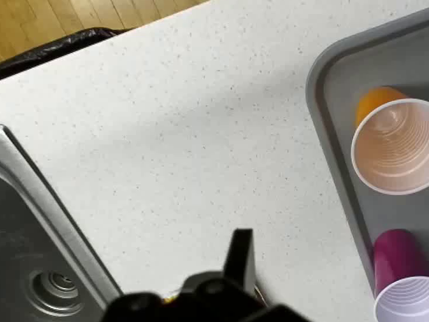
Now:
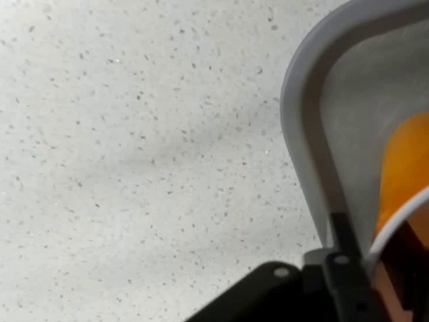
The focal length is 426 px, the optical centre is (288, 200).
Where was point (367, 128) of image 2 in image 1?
[346, 101]
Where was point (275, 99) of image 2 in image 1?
[301, 86]
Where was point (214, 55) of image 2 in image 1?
[271, 68]
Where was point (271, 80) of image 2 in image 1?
[299, 79]
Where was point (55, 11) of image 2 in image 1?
[191, 49]
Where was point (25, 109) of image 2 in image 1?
[170, 98]
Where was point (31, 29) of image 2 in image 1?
[178, 58]
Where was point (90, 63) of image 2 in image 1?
[207, 74]
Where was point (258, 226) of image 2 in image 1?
[292, 156]
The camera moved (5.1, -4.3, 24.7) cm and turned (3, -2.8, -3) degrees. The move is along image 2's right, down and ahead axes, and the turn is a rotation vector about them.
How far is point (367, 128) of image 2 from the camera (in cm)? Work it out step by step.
Same point in image 1: (346, 101)
Lens distortion: small
Without the rotation = (346, 101) rotated by (-3, 2.8, 3) degrees = (371, 127)
Shift in x = 371 - 367 = 4 px, too small to triangulate
Estimated depth ≈ 23.7 cm
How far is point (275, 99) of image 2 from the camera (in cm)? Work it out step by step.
Same point in image 1: (301, 86)
Lens distortion: small
Without the rotation = (301, 86) rotated by (-3, 2.8, 3) degrees = (327, 111)
Shift in x = 327 - 275 = 52 px
Pixels from centre = 327 - 288 = 39 px
Depth = (focal length × move right - pixels from centre × move ahead) / shift = (426 × 5.1 - 39 × 24.7) / 52 = (2172.6 - 963.3) / 52 = 1209.3 / 52 = 23.3 cm
